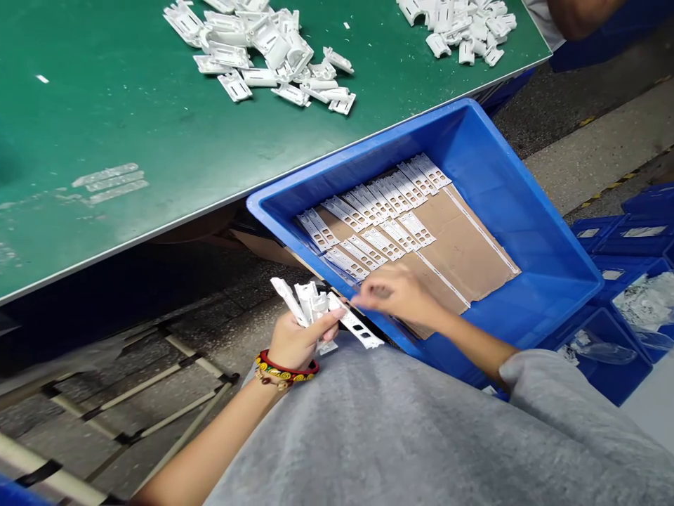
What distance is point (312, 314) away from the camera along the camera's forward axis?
0.890 ft

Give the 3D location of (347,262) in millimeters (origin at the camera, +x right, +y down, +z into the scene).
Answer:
(25, 27, 515)

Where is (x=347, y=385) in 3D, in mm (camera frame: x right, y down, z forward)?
(13, 204, 275)

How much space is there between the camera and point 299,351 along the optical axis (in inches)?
10.49

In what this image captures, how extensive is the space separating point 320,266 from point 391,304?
0.390ft

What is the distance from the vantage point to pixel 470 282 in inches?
21.05

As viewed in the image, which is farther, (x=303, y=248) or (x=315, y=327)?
(x=303, y=248)

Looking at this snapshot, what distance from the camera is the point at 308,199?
498mm

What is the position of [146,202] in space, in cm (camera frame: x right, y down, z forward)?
(-20.8, -7.6, 32.4)

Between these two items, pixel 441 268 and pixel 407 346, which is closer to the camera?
pixel 407 346

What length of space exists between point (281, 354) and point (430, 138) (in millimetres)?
549

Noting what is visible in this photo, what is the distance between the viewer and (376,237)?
0.509 m

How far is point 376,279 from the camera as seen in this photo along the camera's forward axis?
281 mm

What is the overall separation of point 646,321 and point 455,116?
1.498m

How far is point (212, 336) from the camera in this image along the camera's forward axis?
136.7 cm

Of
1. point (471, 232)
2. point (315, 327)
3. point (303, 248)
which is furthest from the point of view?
point (471, 232)

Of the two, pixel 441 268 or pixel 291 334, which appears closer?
pixel 291 334

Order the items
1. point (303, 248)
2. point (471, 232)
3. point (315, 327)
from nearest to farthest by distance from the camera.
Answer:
point (315, 327) < point (303, 248) < point (471, 232)

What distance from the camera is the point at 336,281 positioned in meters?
0.325

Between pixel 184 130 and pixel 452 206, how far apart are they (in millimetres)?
484

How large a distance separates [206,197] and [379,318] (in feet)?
0.995

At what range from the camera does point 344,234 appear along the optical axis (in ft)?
1.672

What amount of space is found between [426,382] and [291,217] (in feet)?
1.403
